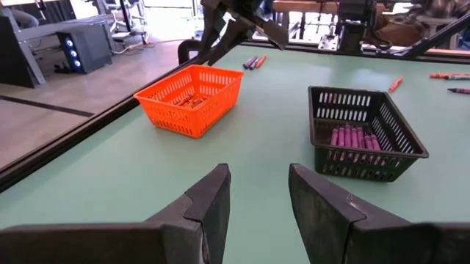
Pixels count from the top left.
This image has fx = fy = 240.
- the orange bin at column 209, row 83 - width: 7.0 inches
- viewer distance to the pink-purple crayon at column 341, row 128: 14.5 inches
